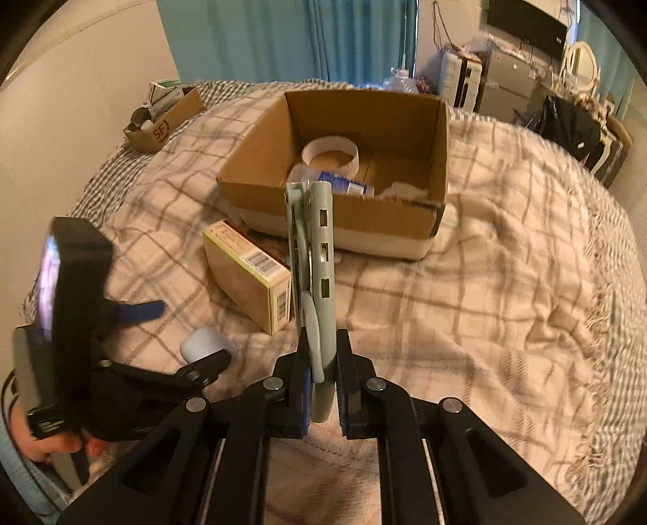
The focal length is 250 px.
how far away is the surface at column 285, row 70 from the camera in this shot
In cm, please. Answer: 138.3 cm.
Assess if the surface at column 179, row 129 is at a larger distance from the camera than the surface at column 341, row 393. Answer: Yes.
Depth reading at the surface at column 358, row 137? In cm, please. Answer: 32.2 cm.
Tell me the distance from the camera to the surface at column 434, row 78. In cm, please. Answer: 149.9 cm.
